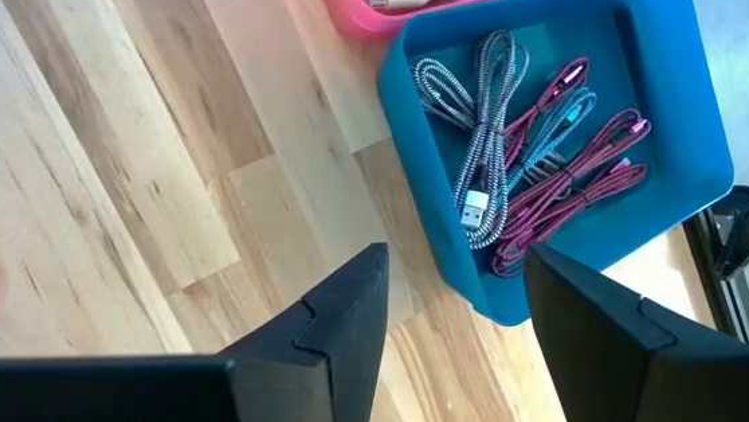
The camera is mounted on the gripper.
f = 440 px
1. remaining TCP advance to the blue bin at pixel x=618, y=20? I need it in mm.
about 315 millimetres
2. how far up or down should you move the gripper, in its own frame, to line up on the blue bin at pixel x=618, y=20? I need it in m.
up 0.057 metres
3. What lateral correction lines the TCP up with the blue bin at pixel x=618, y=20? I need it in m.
right 0.162 metres
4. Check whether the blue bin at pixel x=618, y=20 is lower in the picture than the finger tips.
no
